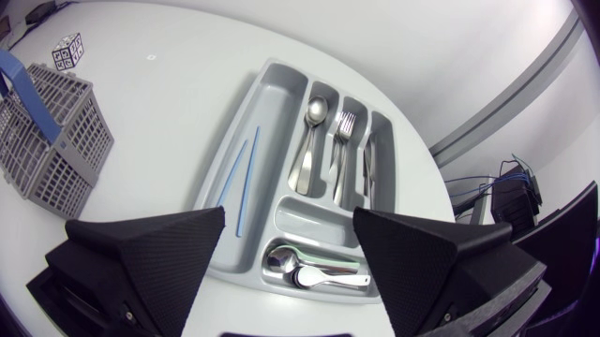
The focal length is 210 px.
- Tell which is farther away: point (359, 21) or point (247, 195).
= point (359, 21)
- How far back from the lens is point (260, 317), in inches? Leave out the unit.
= 8.2
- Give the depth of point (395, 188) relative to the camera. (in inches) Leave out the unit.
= 12.8
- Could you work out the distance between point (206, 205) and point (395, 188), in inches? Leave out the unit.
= 11.4
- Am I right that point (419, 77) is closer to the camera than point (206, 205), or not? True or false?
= False.
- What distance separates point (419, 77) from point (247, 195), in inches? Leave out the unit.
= 25.3
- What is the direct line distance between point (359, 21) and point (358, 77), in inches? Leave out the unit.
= 6.4
